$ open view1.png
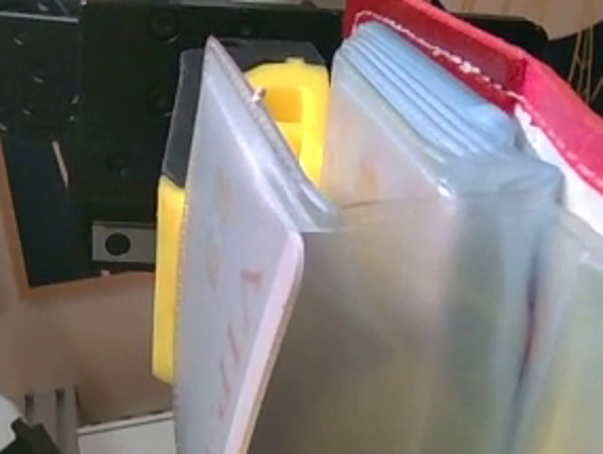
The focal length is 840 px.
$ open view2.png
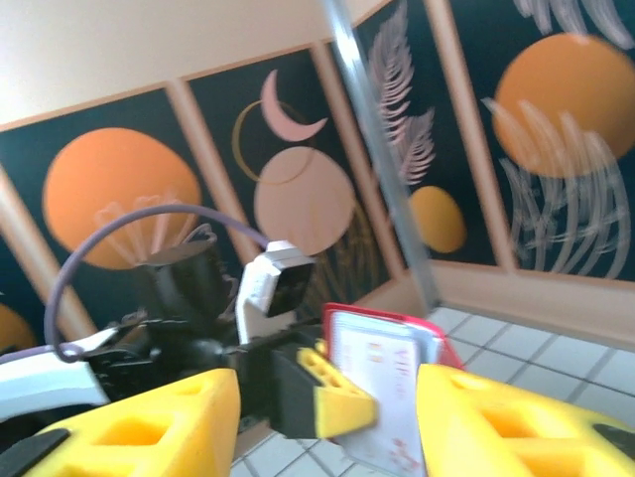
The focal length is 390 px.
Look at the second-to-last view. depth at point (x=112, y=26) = 7 inches
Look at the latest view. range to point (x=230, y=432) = 3 inches
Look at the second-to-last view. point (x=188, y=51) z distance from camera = 6 inches
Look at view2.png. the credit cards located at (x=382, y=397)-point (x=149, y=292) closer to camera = The credit cards located at (x=382, y=397)
